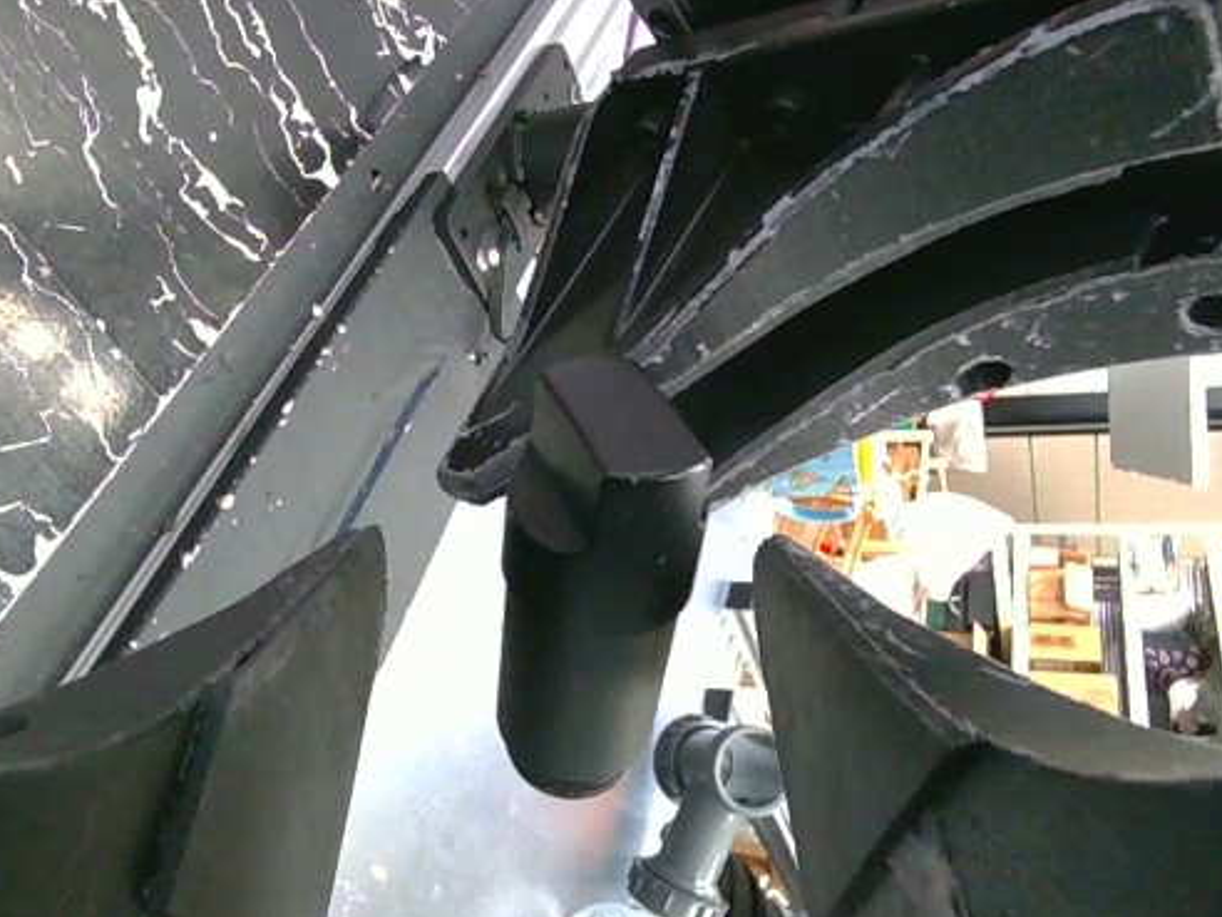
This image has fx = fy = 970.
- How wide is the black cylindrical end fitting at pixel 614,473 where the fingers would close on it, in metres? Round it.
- 0.02 metres
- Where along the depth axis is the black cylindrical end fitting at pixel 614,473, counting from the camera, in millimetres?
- 105 millimetres
